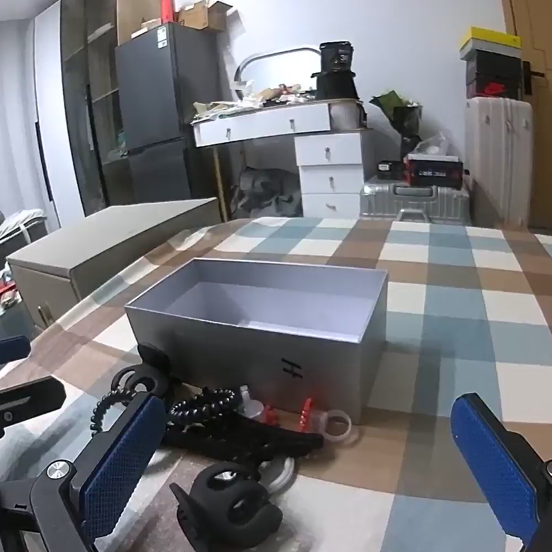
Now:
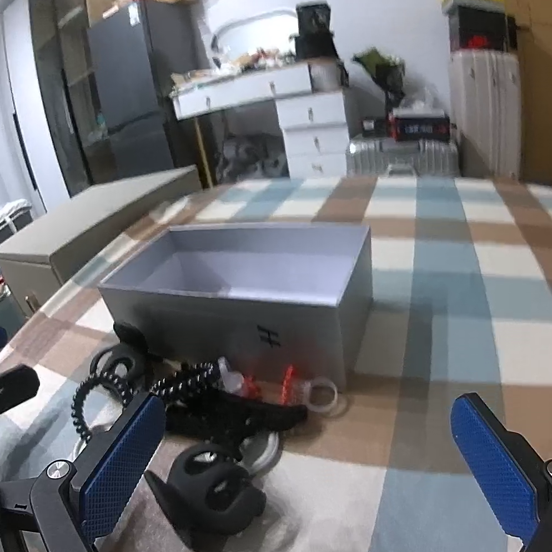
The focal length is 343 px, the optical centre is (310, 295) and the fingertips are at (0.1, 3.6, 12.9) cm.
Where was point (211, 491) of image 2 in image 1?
[231, 507]
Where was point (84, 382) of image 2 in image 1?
[106, 398]
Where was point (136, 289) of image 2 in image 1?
[162, 313]
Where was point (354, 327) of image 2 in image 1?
[369, 365]
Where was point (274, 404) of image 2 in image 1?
[292, 430]
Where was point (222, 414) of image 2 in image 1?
[242, 438]
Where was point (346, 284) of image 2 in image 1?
[366, 323]
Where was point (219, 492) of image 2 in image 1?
[236, 509]
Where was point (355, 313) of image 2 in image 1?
[371, 351]
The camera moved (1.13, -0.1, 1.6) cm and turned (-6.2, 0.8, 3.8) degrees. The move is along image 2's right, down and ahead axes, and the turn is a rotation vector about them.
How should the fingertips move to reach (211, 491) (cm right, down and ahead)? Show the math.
In image 1: (231, 507)
Lens distortion: too large to triangulate
Depth by eye ≈ 12.4 cm
Right of the camera ≈ -4.2 cm
Down from the camera ≈ 8.3 cm
From the fingertips = (right, down, depth) − fingertips = (-4.2, 8.3, 12.4) − (0.1, 3.6, 12.9) = (-4.3, 4.7, -0.5) cm
Is that point where the fingertips would close? no
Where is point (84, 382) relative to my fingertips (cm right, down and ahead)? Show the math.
In image 1: (106, 398)
Lens distortion: too large to triangulate
Depth by eye ≈ 18.9 cm
Right of the camera ≈ -15.2 cm
Down from the camera ≈ 5.9 cm
From the fingertips = (right, down, depth) − fingertips = (-15.2, 5.9, 18.9) − (0.1, 3.6, 12.9) = (-15.3, 2.3, 6.0) cm
Is that point where the fingertips would close? no
